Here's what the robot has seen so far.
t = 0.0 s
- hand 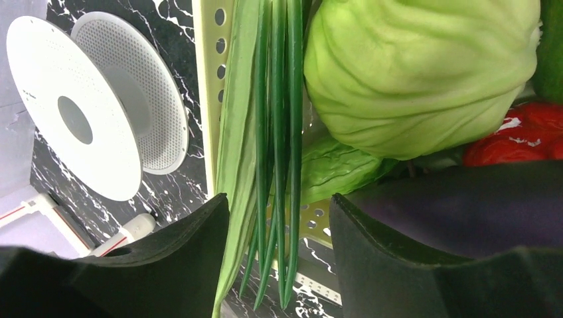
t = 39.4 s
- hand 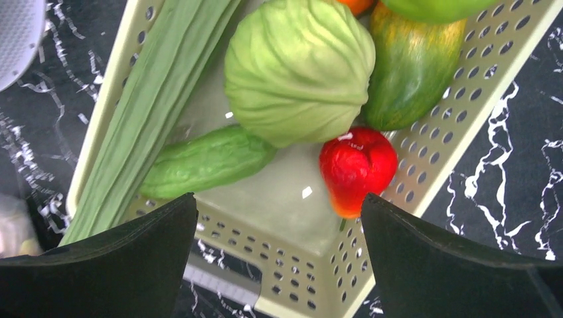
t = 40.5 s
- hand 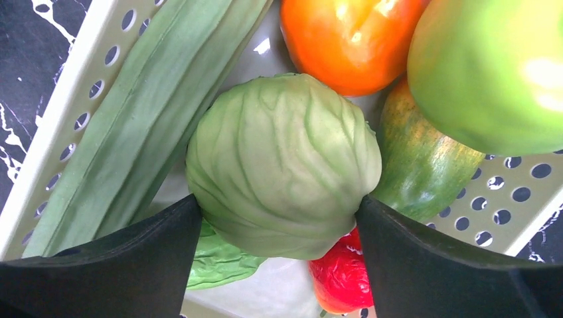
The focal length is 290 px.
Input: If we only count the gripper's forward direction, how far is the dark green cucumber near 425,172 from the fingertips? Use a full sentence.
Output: Depth-wise, along the approach, the dark green cucumber near 425,172 lies in front of the fingers by 1.4 centimetres.
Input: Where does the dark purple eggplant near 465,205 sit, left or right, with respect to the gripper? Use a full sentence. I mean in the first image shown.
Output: Measured against the claw, the dark purple eggplant near 465,205 lies right.
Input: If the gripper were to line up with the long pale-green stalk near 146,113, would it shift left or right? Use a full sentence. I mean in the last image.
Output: Horizontally, the long pale-green stalk near 146,113 is offset from the gripper to the left.
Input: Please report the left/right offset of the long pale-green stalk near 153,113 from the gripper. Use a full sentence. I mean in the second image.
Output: The arm's lateral step to align the jaws with the long pale-green stalk near 153,113 is 7.4 centimetres left.
